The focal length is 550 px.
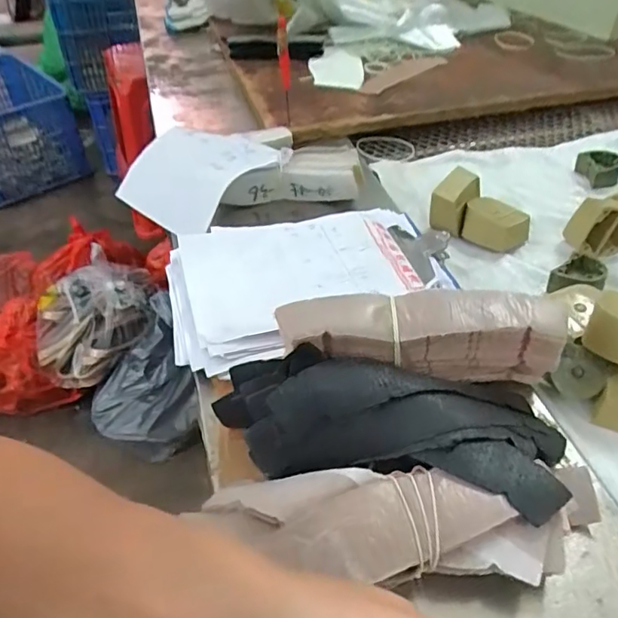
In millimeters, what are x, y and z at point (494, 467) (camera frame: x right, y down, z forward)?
(105, 89, 308)

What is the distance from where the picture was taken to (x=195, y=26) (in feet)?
3.370

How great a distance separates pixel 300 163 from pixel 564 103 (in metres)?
0.433

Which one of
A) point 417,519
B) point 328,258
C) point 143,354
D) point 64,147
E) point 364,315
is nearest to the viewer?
point 417,519

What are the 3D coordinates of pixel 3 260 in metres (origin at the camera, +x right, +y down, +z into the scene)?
(-0.828, -0.132, 1.480)

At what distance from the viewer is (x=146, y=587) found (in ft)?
0.605

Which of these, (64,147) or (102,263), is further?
(64,147)

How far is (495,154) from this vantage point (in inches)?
27.21

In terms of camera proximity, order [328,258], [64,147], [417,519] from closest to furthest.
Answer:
[417,519], [328,258], [64,147]

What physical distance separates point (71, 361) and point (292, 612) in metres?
1.140

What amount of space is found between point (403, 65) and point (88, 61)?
4.742 feet

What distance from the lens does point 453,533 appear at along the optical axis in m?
0.284

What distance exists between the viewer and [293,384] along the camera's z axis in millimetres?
337

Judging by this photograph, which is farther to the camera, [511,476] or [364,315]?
[364,315]

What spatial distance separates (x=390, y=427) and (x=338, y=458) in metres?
0.037

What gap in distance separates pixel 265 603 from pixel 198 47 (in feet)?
3.190

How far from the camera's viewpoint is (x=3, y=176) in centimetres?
195.6

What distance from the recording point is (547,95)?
763mm

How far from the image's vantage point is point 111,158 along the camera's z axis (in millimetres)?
2150

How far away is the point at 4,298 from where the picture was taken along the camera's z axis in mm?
1355

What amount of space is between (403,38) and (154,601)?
34.16 inches

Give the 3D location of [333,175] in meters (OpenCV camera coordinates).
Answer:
(0.025, -0.134, 0.550)

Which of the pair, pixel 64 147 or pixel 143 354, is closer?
pixel 143 354
